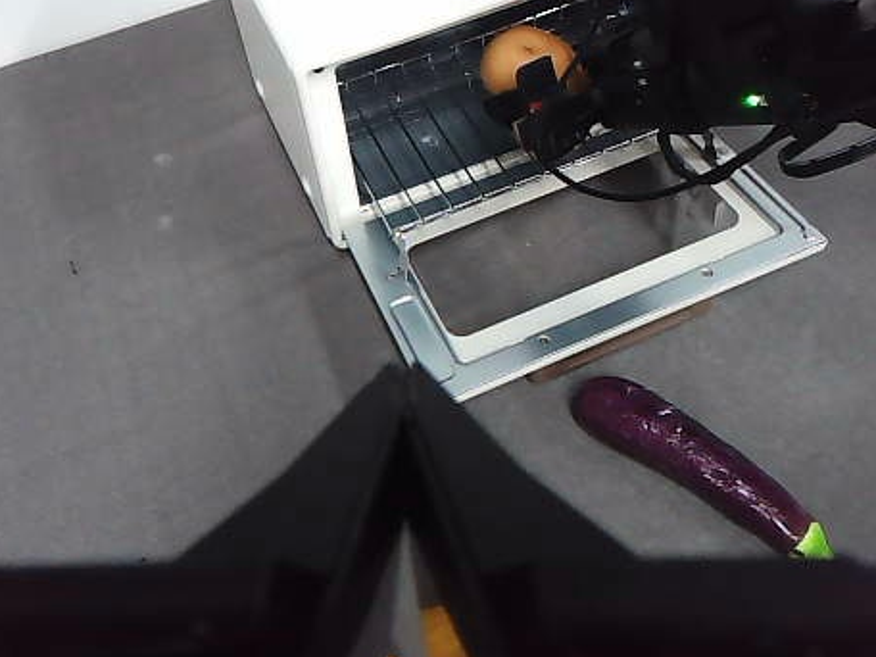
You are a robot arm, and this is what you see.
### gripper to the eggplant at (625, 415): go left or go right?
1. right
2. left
1

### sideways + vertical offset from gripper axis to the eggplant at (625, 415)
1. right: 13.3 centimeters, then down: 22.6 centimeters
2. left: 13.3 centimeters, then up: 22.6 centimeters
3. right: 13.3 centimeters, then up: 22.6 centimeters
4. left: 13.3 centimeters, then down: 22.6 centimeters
1

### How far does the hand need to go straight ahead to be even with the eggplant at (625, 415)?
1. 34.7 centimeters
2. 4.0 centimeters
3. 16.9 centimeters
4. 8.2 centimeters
1

